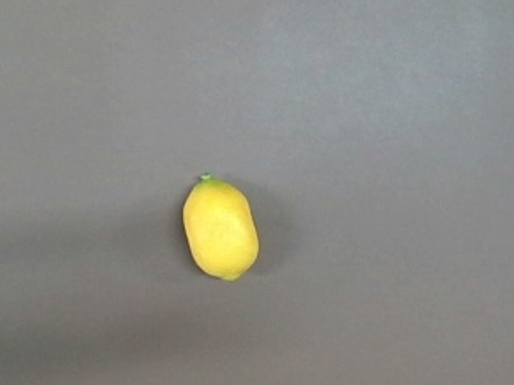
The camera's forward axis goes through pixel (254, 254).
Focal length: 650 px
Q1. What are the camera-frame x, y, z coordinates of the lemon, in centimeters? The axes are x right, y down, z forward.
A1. (-3.0, -2.7, 54.8)

